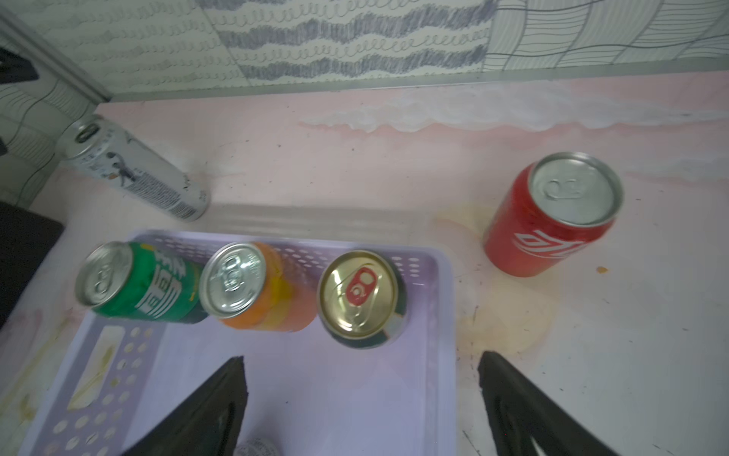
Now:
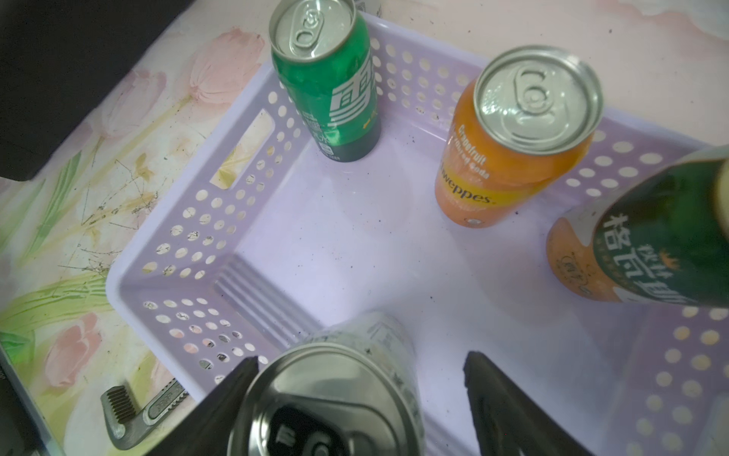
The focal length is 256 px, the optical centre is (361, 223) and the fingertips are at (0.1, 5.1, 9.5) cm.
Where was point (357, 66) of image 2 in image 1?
[149, 281]
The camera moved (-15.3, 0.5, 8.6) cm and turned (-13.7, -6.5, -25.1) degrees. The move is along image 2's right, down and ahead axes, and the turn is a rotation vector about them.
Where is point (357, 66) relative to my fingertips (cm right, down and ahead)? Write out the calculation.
Same point in image 1: (149, 281)
Lens distortion: small
Without the rotation = (149, 281) rotated by (13.7, 6.5, 25.1) degrees = (199, 136)
Disparity in x = 199 - 357 = -158 px
Pixels from centre = 199 - 361 = -162 px
Depth = (focal length * move right - pixels from centre * move ahead) / disparity = (256 * (-15.3) - (-162) * 8.6) / (-158) = (-3916.8 - (-1393.2)) / (-158) = -2523.6 / (-158) = 16.0 cm
Right of the camera: about -0.2 cm
Down from the camera: about -9.1 cm
Offset = (right, down, depth) - fingertips = (-0.2, -9.1, 16.0) - (0.1, 5.1, 9.5) = (-0.3, -14.2, 6.5) cm
Between the fingers? no
